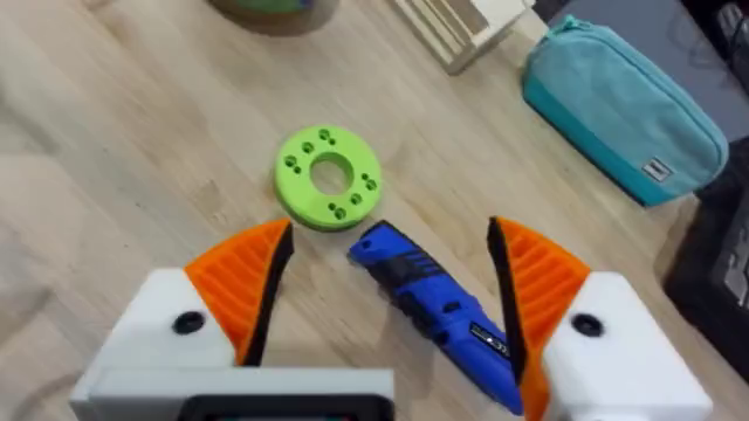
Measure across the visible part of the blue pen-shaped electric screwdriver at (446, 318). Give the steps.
Real size ≈ 4.9 cm
Edges: (428, 338), (470, 294)
Size in pixels = sqrt((470 - 428)^2 + (338 - 294)^2) = 61 px
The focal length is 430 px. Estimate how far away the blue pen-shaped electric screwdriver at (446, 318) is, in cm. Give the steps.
Distance = focal length * real size / size in pixels = 430 * 4.9 / 61 = 34.5 cm
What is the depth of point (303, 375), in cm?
11.6
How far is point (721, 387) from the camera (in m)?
0.471
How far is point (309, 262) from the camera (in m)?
0.347
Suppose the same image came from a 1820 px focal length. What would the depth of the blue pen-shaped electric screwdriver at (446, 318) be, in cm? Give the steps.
Distance = focal length * real size / size in pixels = 1820 * 4.9 / 61 = 146.2 cm
